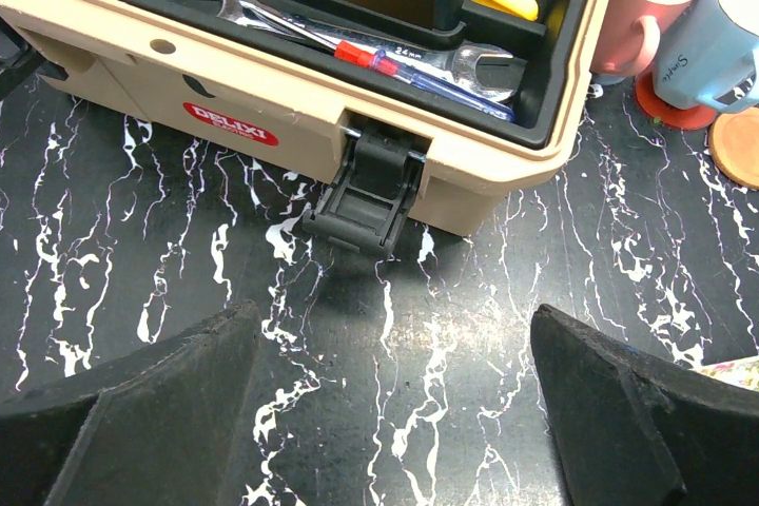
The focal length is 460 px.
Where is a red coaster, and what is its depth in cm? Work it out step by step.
Position in the image: (694, 118)
Edges: (635, 85), (702, 127)
Apparent size = √((702 − 635)² + (127 − 85)²) = 79 px
True size ≈ 7.8 cm
Distance from the camera = focal length × true size / apparent size = 460 × 7.8 / 79 = 45.4 cm
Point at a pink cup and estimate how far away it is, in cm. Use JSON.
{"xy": [612, 60], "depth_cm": 41.6}
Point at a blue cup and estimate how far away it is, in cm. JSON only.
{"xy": [721, 46], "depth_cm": 36.9}
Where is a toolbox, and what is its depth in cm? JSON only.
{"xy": [414, 157], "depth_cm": 25.3}
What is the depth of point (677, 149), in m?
0.447
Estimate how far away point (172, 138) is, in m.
0.415
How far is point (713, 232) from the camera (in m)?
0.424
